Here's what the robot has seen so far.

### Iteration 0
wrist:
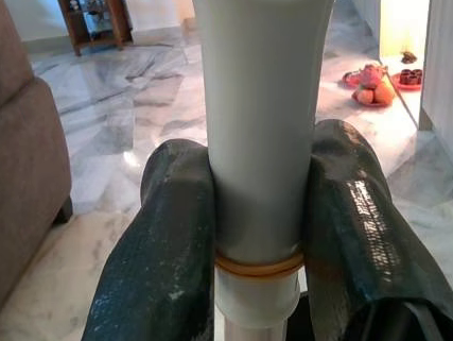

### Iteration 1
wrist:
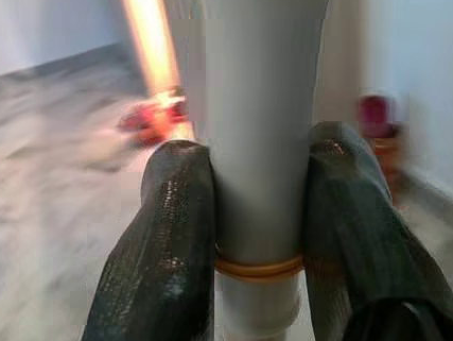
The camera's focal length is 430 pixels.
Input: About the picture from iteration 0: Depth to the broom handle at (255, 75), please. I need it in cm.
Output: 6.9cm
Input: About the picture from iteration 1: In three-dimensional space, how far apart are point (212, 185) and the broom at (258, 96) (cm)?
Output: 1.9cm
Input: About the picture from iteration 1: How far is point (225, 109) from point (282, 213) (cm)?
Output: 2.4cm
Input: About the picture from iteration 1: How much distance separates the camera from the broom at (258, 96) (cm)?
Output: 7.3cm
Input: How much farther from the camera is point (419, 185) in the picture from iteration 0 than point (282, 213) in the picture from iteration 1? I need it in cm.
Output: 111.6cm
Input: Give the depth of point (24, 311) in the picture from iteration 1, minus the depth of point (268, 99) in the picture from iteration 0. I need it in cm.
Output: 95.9cm
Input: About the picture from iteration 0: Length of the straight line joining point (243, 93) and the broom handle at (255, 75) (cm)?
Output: 0.4cm
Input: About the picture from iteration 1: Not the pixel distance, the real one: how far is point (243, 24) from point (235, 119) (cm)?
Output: 1.7cm
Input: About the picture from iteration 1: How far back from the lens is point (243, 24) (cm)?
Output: 6.7cm
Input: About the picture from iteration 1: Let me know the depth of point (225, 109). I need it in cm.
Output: 7.7cm
